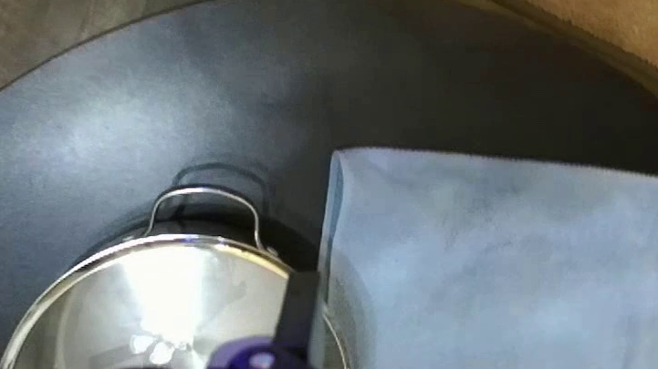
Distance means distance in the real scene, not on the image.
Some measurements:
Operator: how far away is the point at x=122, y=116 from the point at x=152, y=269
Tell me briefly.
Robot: 13.2 cm
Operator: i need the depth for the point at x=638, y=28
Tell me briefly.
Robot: That's 150.7 cm.
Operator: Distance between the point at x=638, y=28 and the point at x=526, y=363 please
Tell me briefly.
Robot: 112.3 cm or so.
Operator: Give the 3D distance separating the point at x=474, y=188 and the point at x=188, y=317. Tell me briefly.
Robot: 28.7 cm
